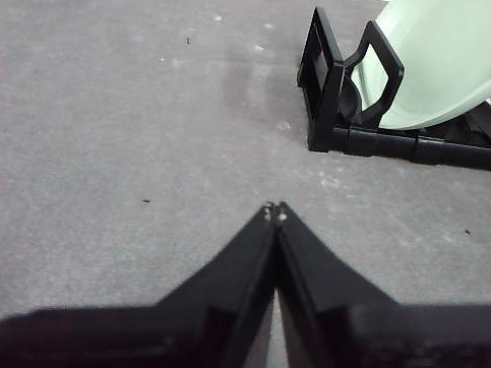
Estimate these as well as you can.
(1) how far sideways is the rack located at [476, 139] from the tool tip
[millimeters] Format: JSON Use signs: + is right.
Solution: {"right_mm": 177}
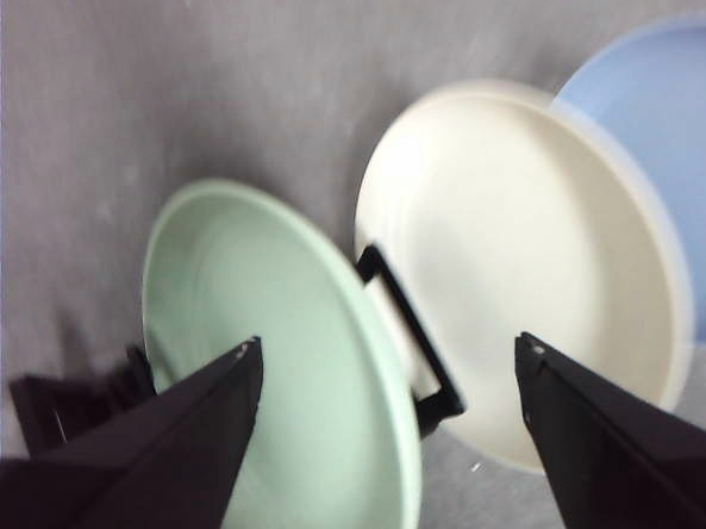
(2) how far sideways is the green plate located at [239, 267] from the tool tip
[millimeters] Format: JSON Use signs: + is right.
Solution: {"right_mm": -78}
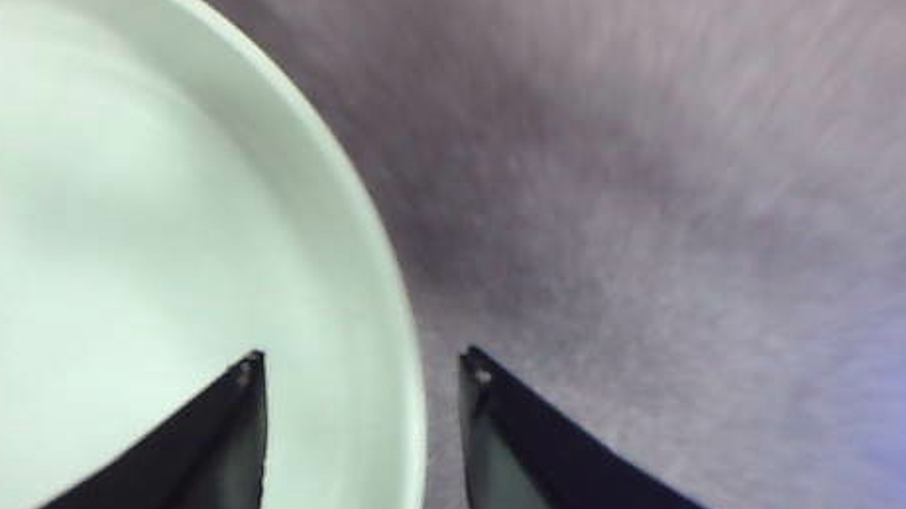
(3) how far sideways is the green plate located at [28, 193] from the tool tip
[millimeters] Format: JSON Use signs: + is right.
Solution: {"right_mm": -82}
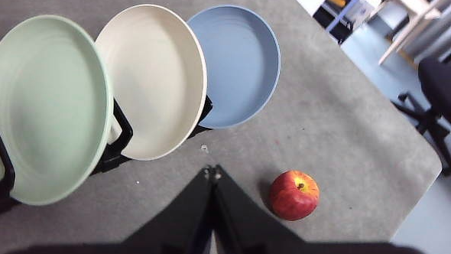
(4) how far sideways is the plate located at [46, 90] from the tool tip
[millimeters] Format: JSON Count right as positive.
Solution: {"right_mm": -192}
